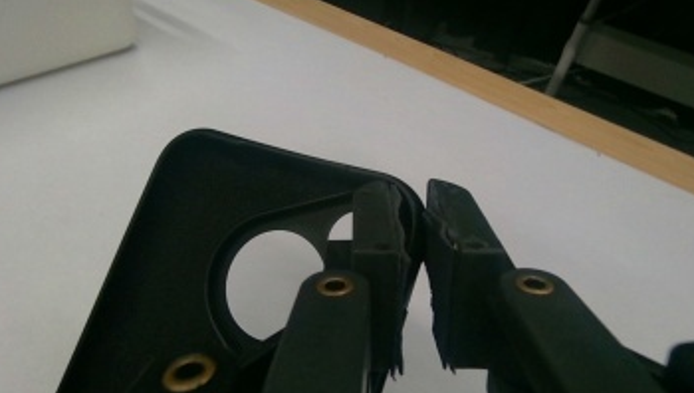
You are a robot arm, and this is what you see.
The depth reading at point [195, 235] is 3.8 inches.
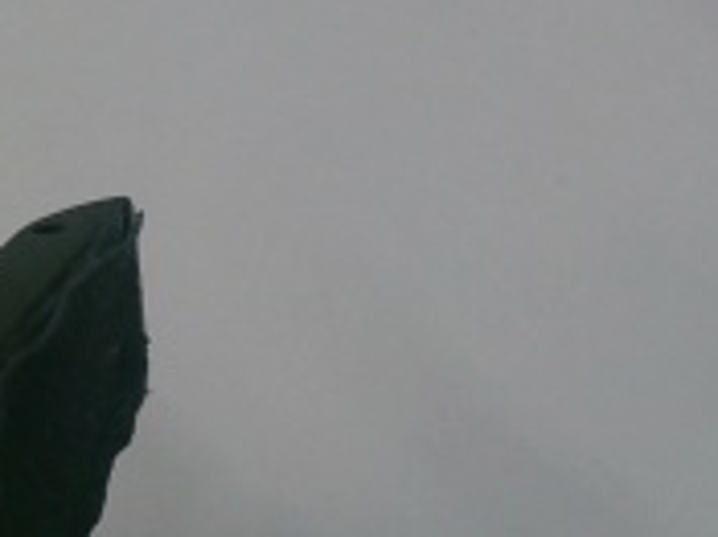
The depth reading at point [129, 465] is 6.3 inches.
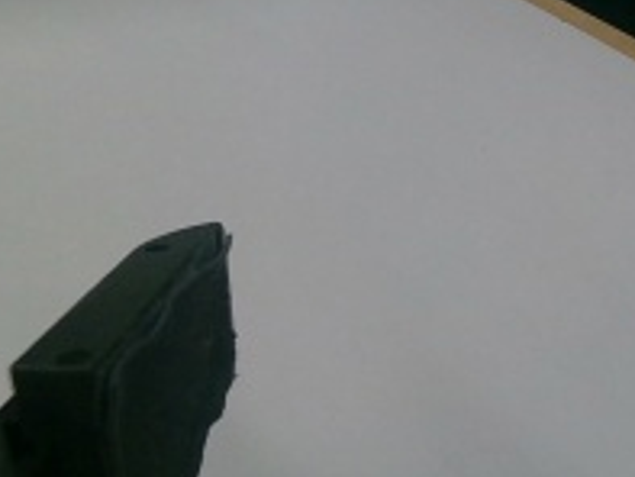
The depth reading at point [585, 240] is 10.4 inches.
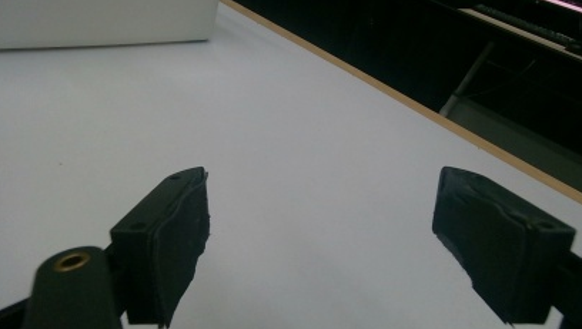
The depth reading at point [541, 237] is 2.4 inches.
